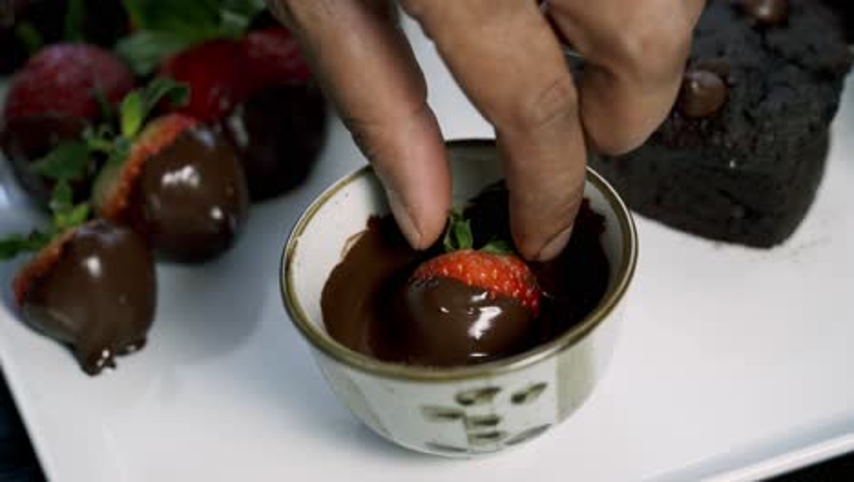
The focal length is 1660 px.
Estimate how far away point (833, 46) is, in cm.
43.3
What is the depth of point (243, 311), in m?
0.43
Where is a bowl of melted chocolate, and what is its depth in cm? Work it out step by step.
Pixel: (457, 309)
Endpoints: (285, 298), (621, 320)
Apparent size = √((621 − 285)² + (320 − 298)²) = 337 px
True size ≈ 7.3 cm
Depth = focal length × true size ÷ apparent size = 1660 × 7.3 ÷ 337 = 36.0 cm
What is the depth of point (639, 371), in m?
0.39
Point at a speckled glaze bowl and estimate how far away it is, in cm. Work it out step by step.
Pixel: (460, 389)
Endpoints: (281, 276), (599, 375)
Apparent size = √((599 − 281)² + (375 − 276)²) = 333 px
True size ≈ 7.0 cm
Depth = focal length × true size ÷ apparent size = 1660 × 7.0 ÷ 333 = 34.9 cm
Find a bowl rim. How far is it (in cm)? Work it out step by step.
Pixel: (469, 369)
Endpoints: (287, 311), (630, 282)
Apparent size = √((630 − 287)² + (311 − 282)²) = 344 px
True size ≈ 7.1 cm
Depth = focal length × true size ÷ apparent size = 1660 × 7.1 ÷ 344 = 34.3 cm
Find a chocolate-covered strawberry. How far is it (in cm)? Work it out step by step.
Pixel: (276, 114)
Endpoints: (276, 28), (276, 194)
Apparent size = 194 − 28 = 166 px
True size ≈ 4.6 cm
Depth = focal length × true size ÷ apparent size = 1660 × 4.6 ÷ 166 = 46.0 cm
